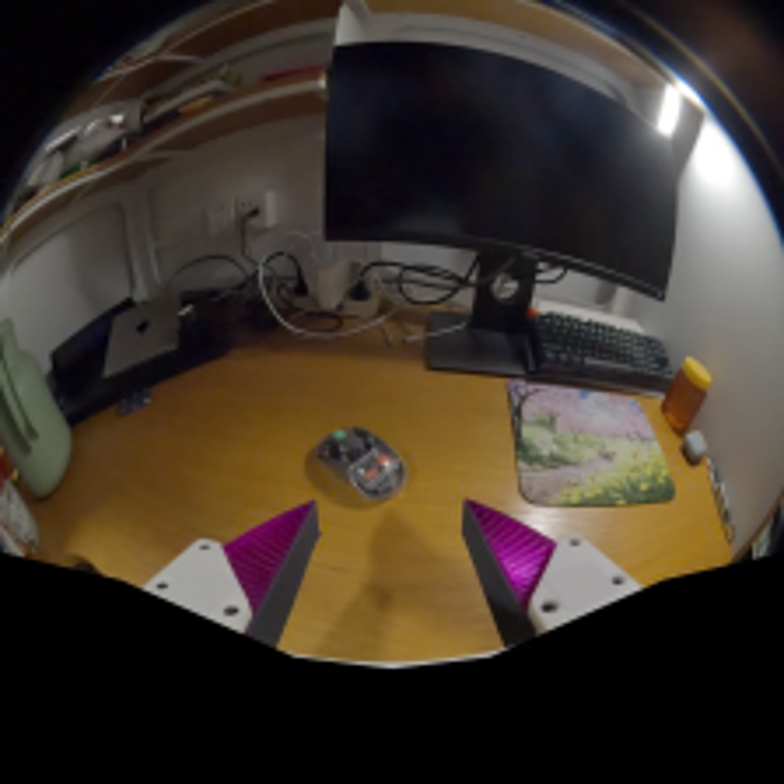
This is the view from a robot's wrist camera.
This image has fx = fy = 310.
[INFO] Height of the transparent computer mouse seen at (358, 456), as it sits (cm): 2.7
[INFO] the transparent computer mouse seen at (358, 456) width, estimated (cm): 5.3
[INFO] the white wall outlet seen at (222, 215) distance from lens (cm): 53.0
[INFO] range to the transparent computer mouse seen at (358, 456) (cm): 29.4
